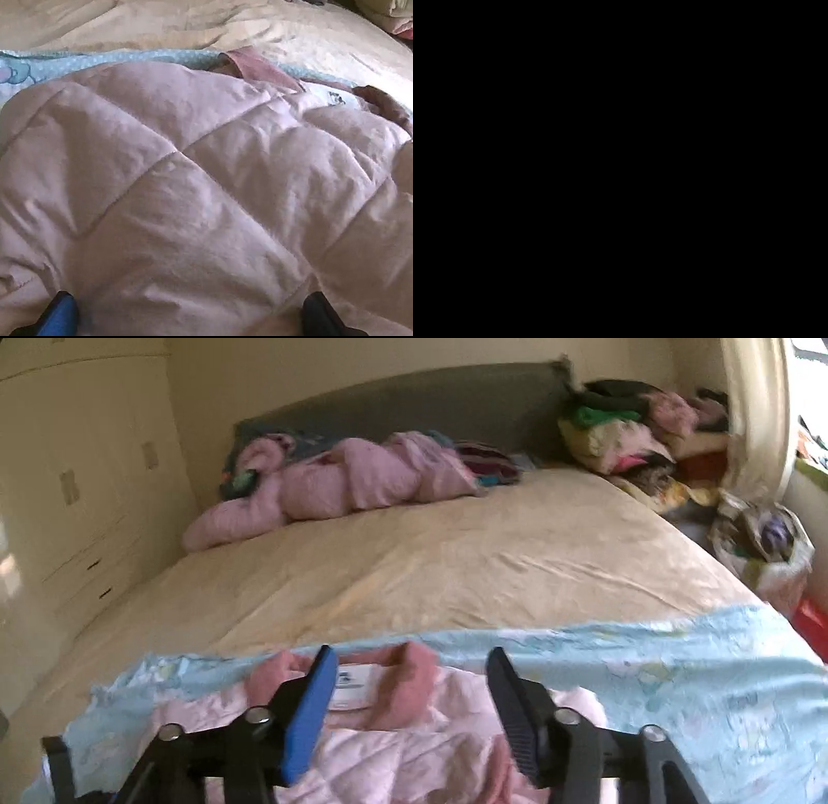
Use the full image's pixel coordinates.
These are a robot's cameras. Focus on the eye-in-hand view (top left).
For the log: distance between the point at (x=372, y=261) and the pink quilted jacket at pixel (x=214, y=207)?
They're about 65 mm apart.

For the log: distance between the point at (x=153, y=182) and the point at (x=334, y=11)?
They're about 1341 mm apart.

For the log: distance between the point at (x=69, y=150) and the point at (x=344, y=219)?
They're about 116 mm apart.

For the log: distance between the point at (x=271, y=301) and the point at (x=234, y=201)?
They're about 40 mm apart.

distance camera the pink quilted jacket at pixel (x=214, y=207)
About 115 mm from the camera.

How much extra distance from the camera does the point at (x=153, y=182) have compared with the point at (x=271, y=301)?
by 21 mm

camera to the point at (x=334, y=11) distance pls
1149 mm or so.

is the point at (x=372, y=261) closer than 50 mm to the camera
No

